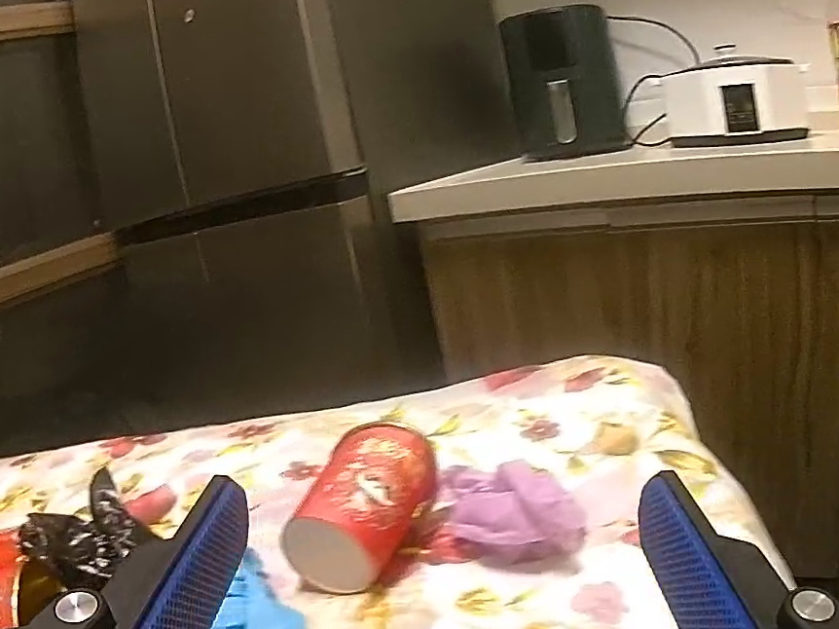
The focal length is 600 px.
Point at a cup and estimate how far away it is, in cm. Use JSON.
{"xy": [362, 508], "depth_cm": 29.0}
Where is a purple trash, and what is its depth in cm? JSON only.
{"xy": [517, 508], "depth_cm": 30.8}
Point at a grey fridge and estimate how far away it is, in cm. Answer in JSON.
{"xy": [240, 36], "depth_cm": 85.6}
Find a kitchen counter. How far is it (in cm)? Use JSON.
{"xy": [736, 163], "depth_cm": 69.6}
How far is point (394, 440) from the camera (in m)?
0.336
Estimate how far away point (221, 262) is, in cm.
106.0
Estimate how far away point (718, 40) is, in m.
1.103
